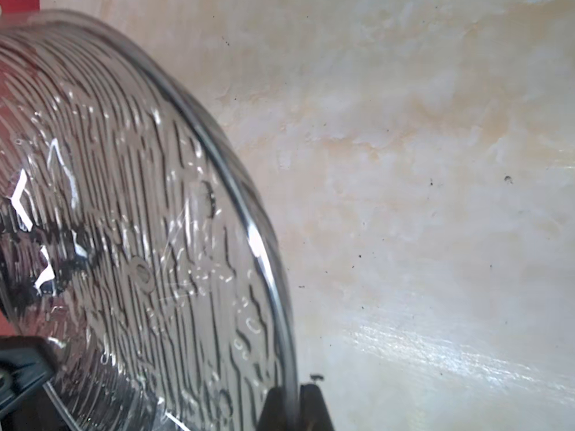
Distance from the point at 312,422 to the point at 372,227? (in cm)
22 cm

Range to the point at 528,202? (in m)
0.22 m

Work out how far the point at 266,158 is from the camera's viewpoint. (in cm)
35 cm

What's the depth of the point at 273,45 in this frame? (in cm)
33 cm

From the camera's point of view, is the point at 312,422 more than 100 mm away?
no

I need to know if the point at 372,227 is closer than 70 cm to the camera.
yes

